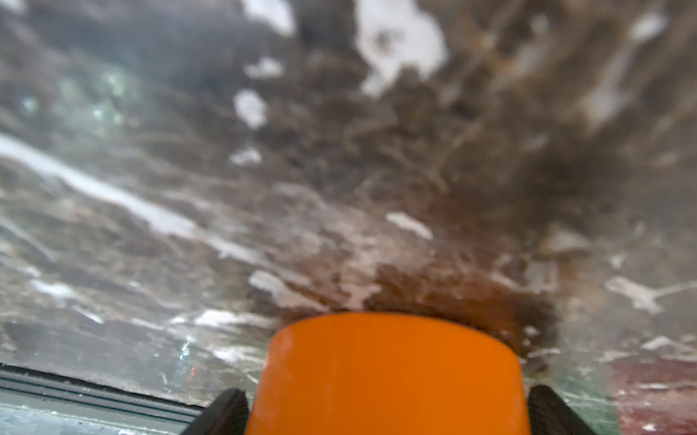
Q1. Along the camera's depth axis, how much farther is the spot at pixel <201, 398> than the spot at pixel <471, 298>? Round it.
A1. 10 cm more distance.

Q2. Along the camera's depth axis, how much farther is the spot at pixel <20, 246> than the spot at pixel <230, 156>? Round it.
A2. 3 cm more distance.

Q3. How far does the camera sit from the spot at pixel <461, 285>? Round it.
A3. That's 6 cm.

Q4. How far does the camera sit from the orange dome at <385, 411>? Round it.
A4. Estimated at 6 cm.

Q5. distance from camera to the spot at pixel <583, 428>? Round it.
A5. I'd estimate 7 cm.

Q6. What's the range from the camera to the spot at pixel <523, 350>? Round it.
A6. Approximately 8 cm.

Q7. The orange dome at <385, 411> to the spot at pixel <583, 428>, how far? Round it.
A7. Roughly 5 cm in a straight line.

Q8. Find the real distance, not the image one, between the spot at pixel <471, 298> and the spot at pixel <20, 246>. Round it.
A8. Around 8 cm.

